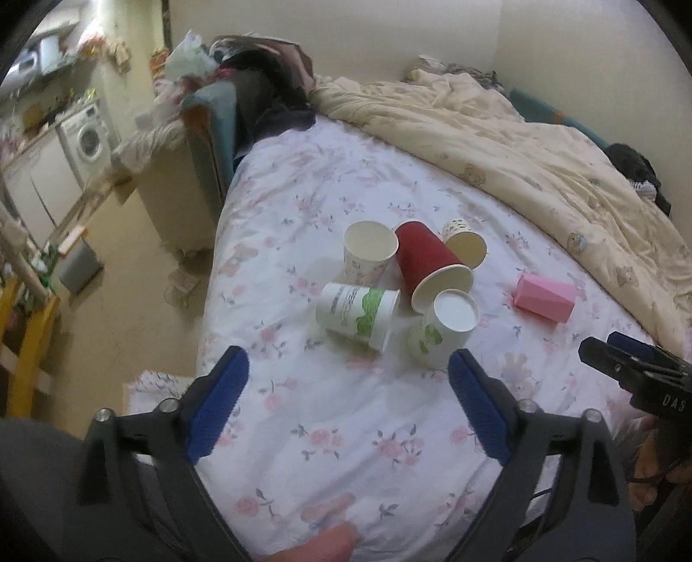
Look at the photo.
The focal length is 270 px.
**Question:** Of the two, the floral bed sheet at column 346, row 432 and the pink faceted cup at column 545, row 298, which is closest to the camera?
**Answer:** the floral bed sheet

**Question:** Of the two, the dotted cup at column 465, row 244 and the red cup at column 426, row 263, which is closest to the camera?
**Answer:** the red cup

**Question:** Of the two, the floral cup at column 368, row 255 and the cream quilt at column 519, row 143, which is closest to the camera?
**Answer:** the floral cup

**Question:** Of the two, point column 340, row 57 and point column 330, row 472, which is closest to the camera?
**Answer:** point column 330, row 472

